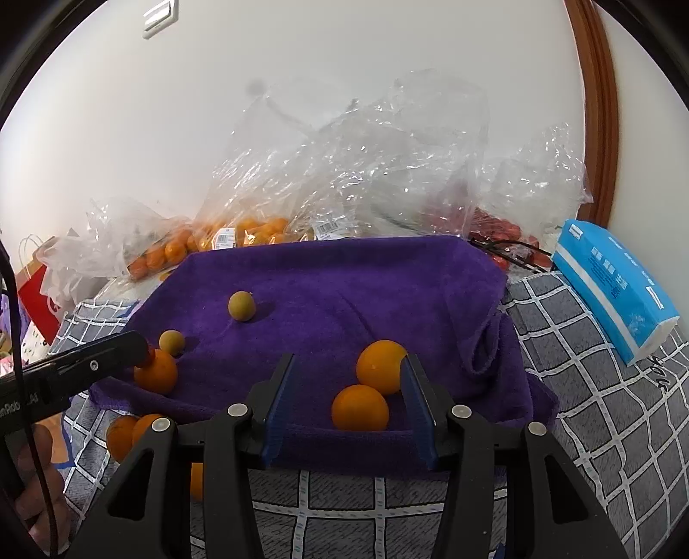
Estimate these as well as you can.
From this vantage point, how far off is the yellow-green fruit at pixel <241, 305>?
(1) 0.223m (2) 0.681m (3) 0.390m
(1) 0.223m
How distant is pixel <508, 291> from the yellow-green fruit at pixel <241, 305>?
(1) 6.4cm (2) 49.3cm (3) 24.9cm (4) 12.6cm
(3) 24.9cm
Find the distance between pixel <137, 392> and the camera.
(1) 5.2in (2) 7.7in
(1) 5.2in
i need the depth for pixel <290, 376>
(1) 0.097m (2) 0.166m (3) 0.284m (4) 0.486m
(1) 0.097m
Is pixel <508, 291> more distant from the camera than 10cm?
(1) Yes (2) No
(1) Yes
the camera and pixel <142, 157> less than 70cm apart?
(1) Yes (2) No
(1) Yes
